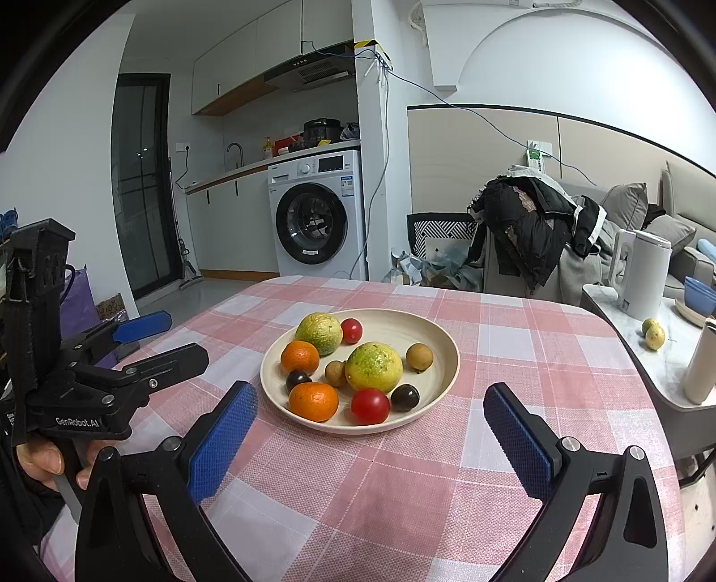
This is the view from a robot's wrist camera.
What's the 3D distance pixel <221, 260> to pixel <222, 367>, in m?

Approximately 2.32 metres.

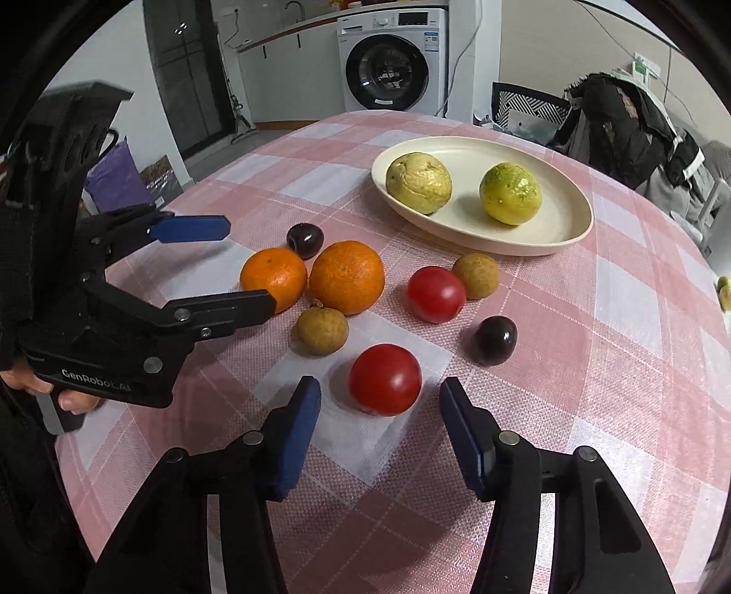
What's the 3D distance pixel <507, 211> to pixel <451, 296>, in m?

Approximately 0.10 metres.

